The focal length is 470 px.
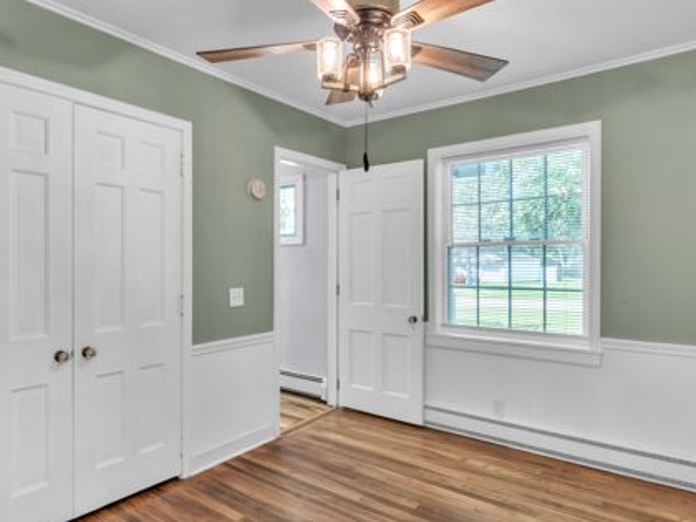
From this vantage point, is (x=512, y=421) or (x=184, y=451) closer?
(x=184, y=451)

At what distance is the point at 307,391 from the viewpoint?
4.67m

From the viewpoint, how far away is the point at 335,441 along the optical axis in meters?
3.50

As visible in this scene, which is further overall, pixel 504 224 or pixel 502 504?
pixel 504 224

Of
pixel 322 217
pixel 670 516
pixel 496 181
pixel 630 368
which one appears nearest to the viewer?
pixel 670 516

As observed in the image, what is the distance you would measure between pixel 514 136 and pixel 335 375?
2464 mm

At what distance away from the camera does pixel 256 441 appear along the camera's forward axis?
11.1 feet

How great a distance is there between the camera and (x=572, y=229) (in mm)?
3320

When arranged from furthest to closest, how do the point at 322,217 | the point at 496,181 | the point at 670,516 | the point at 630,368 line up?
1. the point at 322,217
2. the point at 496,181
3. the point at 630,368
4. the point at 670,516

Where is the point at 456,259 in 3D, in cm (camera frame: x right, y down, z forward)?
(86, -2, 381)

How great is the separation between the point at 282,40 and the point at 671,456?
335 cm

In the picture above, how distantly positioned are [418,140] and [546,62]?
1.12 meters

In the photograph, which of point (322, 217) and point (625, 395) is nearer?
point (625, 395)

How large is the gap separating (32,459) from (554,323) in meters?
3.22

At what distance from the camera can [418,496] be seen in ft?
8.97

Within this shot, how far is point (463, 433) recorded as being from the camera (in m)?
3.68

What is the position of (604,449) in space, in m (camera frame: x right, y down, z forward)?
(1.63, 1.21, 3.14)

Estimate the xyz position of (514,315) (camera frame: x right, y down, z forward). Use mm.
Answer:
(1212, 399, 3544)

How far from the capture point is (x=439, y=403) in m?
3.81

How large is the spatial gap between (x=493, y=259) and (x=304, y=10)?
2228 millimetres

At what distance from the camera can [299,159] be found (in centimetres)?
379

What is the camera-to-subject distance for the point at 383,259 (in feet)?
13.1

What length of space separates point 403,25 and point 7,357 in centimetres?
224
